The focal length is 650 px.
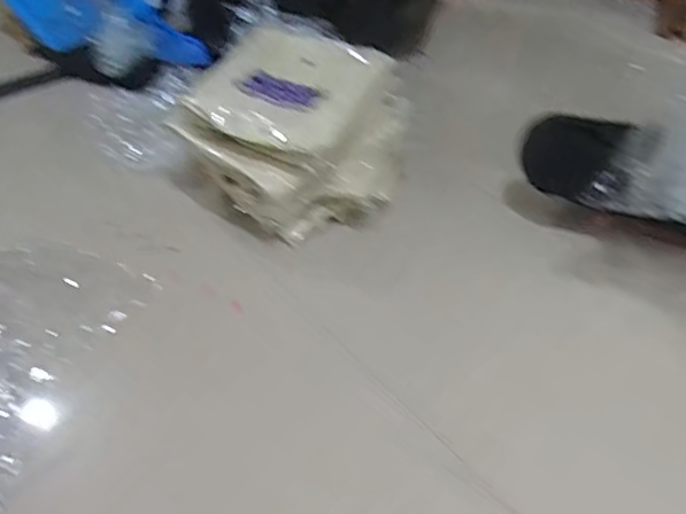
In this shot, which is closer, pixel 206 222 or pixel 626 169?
pixel 626 169

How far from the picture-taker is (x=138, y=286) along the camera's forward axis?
3.119 ft

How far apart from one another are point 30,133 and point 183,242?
28.98 inches

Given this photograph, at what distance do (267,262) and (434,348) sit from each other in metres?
0.29

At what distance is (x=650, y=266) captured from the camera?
98.1 cm

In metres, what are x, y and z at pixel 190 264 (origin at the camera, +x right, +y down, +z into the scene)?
(-0.235, 0.011, 0.999)

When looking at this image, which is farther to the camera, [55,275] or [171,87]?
[171,87]

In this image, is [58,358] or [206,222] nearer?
[58,358]

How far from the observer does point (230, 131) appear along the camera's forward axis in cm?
93.9

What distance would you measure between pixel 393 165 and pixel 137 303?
1.528 feet

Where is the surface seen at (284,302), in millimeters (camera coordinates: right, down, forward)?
(-88, 68, 973)

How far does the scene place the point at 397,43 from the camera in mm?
1308

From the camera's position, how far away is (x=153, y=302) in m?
0.94

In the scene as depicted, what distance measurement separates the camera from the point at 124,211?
114.8 cm

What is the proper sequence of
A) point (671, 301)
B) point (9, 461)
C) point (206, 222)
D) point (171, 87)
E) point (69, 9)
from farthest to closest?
point (69, 9) → point (171, 87) → point (206, 222) → point (671, 301) → point (9, 461)

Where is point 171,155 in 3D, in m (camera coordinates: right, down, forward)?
(-0.303, -0.180, 1.149)

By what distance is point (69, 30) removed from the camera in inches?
54.26

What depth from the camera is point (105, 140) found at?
1.05 m

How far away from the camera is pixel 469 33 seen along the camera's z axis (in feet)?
5.42

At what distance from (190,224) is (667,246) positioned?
2.443ft

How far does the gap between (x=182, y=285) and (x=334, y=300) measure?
23.0 cm

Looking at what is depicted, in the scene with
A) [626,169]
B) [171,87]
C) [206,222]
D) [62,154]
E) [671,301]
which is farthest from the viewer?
[62,154]

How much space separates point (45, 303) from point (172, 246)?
0.20 metres
